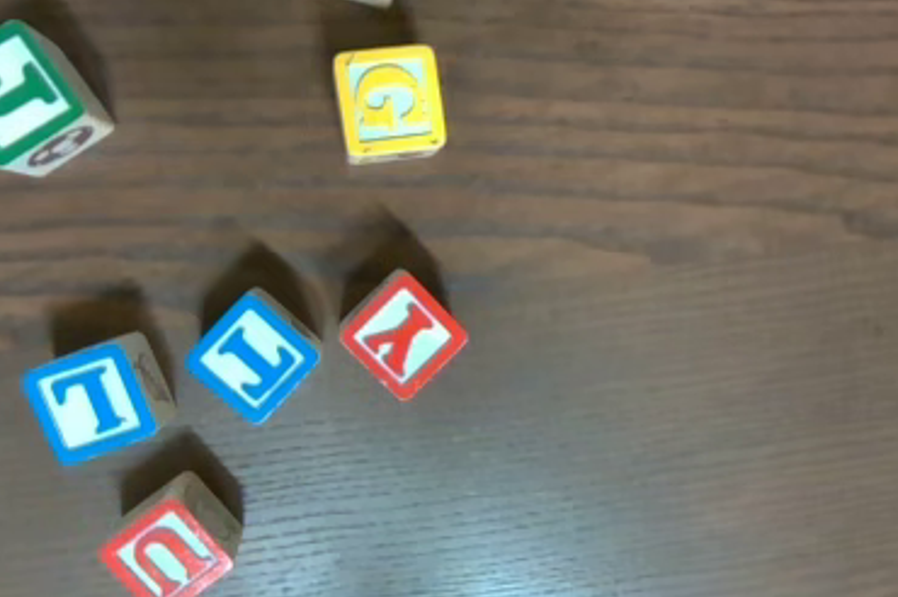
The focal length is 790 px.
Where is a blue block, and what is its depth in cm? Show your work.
Pixel: (253, 355)
Endpoints: (218, 396), (292, 315)
Size in the image = √((292 - 218)² + (396 - 315)²) = 110 px
Physical size ≈ 3.3 cm
Distance from the camera = focal length × physical size / size in the image = 790 × 3.3 / 110 = 23.7 cm
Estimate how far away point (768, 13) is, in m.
0.284
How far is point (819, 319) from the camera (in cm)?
30.9
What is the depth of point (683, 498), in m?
0.312
